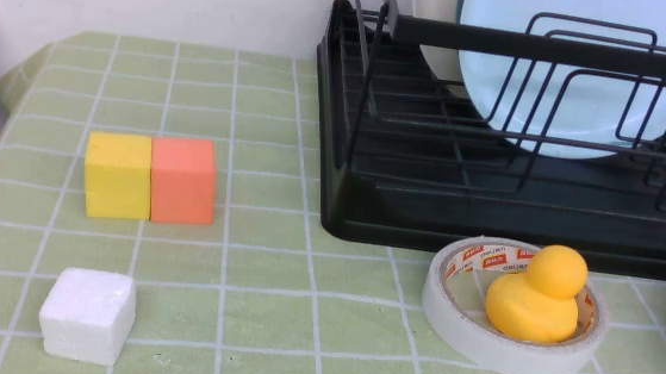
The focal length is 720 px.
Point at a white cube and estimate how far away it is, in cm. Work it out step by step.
Pixel: (88, 312)
Opposite edges: (41, 306), (133, 323)
Apparent size = √((133 - 41)² + (323 - 306)²) = 94 px
Physical size ≈ 4.5 cm
Distance from the camera = focal length · physical size / apparent size = 720 · 4.5 / 94 = 34.5 cm
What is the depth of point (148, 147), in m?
0.43
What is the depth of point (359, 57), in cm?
60.4
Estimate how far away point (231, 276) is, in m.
0.41
